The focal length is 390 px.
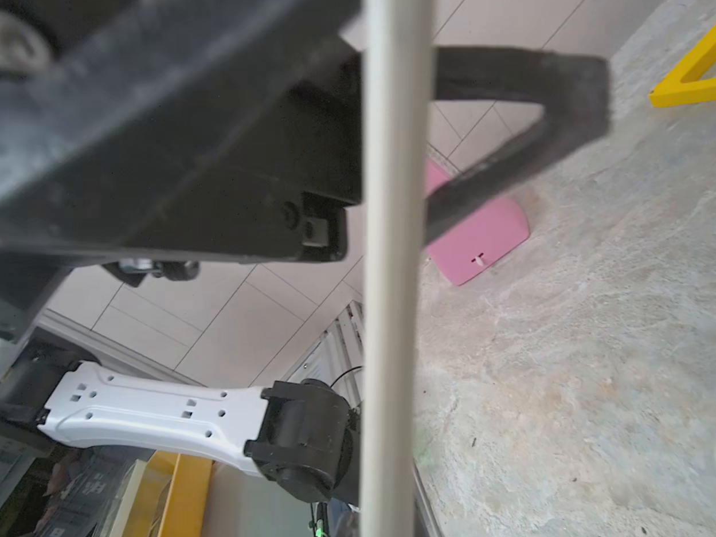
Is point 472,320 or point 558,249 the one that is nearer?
point 558,249

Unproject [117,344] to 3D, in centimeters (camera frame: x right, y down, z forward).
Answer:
(-41.4, 12.6, 68.1)

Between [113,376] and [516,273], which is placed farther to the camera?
[516,273]

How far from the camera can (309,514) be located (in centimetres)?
46.6

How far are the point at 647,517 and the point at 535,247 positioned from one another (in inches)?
10.42

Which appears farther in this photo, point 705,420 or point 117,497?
point 117,497

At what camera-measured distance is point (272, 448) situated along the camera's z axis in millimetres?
328

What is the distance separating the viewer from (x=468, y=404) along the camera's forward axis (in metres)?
0.381

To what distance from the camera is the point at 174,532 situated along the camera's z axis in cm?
61.0

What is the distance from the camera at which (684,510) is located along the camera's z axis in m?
0.214

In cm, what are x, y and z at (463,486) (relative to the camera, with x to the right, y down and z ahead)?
(9.8, 18.8, 33.5)

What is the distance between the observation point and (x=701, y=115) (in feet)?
1.180

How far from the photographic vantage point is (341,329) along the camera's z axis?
0.663 m

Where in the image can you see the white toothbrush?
(390, 310)

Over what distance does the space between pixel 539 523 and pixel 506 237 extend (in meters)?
0.279

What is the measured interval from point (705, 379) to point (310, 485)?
0.314 meters

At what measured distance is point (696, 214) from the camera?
0.310 m

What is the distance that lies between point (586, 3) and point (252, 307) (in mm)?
654
